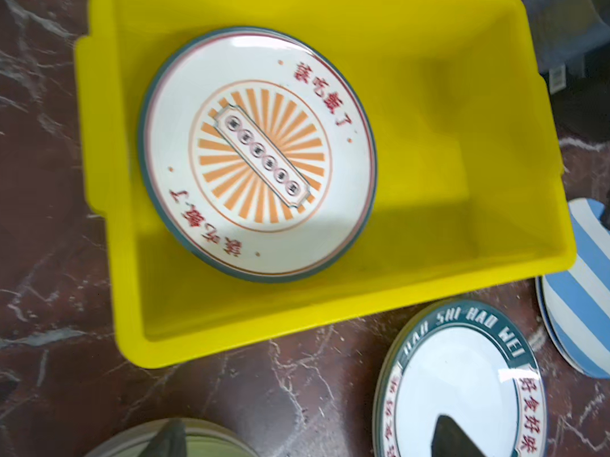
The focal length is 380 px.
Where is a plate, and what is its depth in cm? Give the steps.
Pixel: (258, 155)
Opposite edges: (257, 28), (257, 280)
Size in the image = 280 − 28 = 252 px
True size ≈ 19.7 cm
Distance = focal length × true size / size in the image = 380 × 19.7 / 252 = 29.7 cm
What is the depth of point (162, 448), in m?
0.081
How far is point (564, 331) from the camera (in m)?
0.444
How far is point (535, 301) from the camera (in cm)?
44.9
